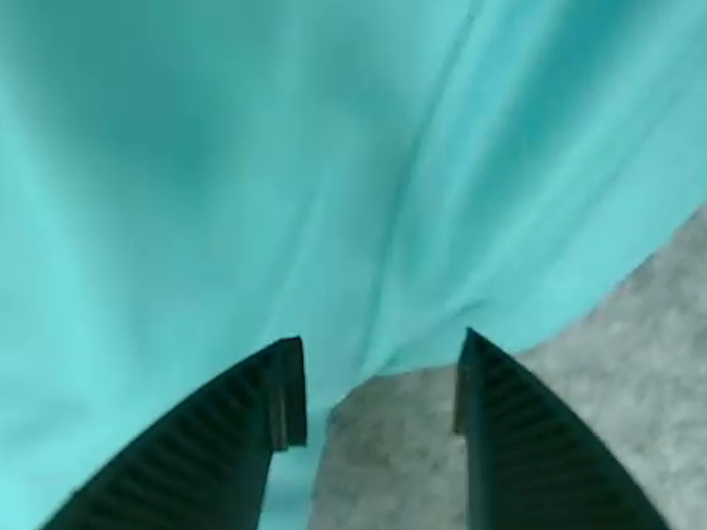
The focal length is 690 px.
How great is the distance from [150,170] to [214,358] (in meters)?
0.051

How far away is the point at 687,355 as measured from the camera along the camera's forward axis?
0.590 ft

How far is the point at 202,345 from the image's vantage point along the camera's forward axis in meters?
0.177

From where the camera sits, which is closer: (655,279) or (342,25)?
(342,25)

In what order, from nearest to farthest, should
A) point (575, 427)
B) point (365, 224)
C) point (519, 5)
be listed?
point (575, 427)
point (519, 5)
point (365, 224)

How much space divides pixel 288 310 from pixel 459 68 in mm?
71

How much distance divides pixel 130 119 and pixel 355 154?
50mm

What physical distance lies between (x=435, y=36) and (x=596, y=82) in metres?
0.037

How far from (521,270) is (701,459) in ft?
0.261

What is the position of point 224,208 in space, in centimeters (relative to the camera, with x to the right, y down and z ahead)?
(-3.0, -1.3, 16.1)

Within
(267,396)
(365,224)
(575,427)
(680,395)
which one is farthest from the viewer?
(680,395)

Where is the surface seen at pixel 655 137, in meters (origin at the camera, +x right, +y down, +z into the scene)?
(0.067, -0.028, 0.156)

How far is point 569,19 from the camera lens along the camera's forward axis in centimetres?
14.5

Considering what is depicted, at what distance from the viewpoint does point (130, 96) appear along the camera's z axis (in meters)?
0.150

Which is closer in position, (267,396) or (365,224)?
(267,396)

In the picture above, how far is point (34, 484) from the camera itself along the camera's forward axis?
0.636 feet

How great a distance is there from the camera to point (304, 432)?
125mm

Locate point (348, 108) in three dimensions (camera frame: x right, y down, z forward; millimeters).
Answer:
(-1, -34, 152)

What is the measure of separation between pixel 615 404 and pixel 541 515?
0.380 feet

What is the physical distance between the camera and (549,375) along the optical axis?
182 millimetres

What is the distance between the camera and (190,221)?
16.2 cm

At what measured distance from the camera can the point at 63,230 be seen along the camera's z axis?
0.532 ft

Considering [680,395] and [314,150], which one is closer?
[314,150]
